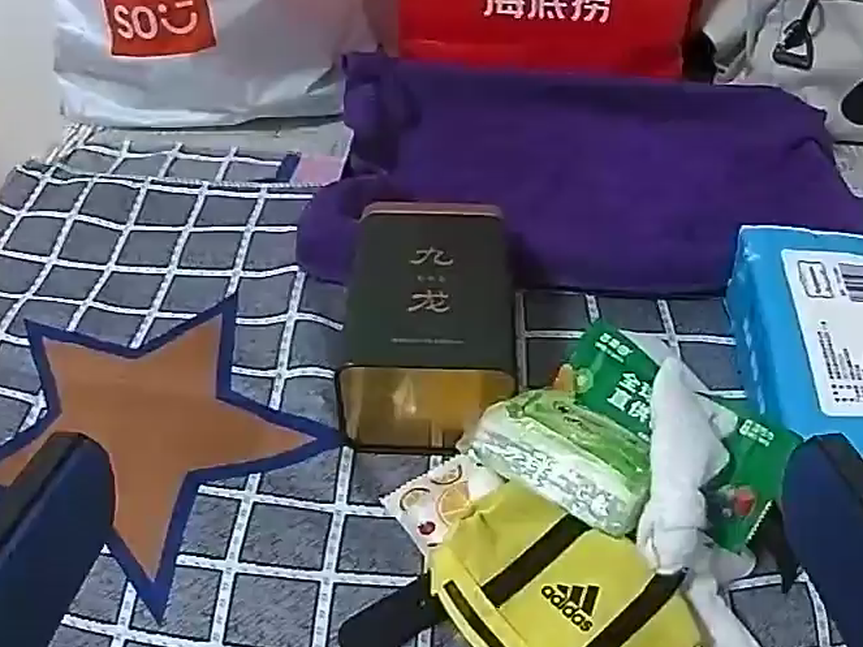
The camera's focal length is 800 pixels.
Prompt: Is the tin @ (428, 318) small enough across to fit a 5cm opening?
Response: No

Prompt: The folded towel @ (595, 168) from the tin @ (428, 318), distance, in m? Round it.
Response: 0.25m

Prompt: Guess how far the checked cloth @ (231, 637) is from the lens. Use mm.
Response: 287mm

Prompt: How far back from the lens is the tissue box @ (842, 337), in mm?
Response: 355mm

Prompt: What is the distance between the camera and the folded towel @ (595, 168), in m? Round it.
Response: 0.56m

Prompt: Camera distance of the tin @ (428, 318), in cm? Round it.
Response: 36cm

